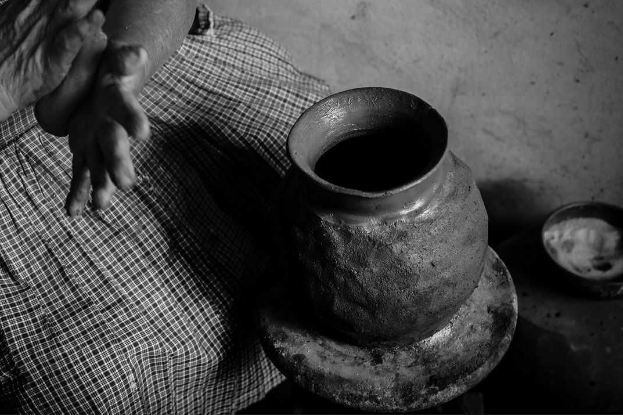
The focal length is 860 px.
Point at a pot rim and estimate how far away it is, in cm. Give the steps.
Location: (355, 192)
Endpoints: (285, 144), (447, 152)
Size in the image = √((447 − 285)² + (152 − 144)²) = 162 px
Real size ≈ 15.4 cm
Depth = focal length × real size ÷ size in the image = 860 × 15.4 ÷ 162 = 81.8 cm
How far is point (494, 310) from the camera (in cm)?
93.3
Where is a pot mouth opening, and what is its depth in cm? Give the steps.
Location: (368, 142)
Endpoints: (287, 145), (446, 137)
Size in the image = √((446 − 287)² + (145 − 137)²) = 159 px
Real size ≈ 16.9 cm
Depth = focal length × real size ÷ size in the image = 860 × 16.9 ÷ 159 = 91.4 cm
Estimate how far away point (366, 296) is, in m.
0.844
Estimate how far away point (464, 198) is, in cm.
86.3
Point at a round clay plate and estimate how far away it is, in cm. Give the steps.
Location: (391, 361)
Endpoints: (272, 361), (511, 339)
Size in the image = √((511 − 272)² + (361 − 339)²) = 240 px
Real size ≈ 25.1 cm
Depth = focal length × real size ÷ size in the image = 860 × 25.1 ÷ 240 = 89.9 cm
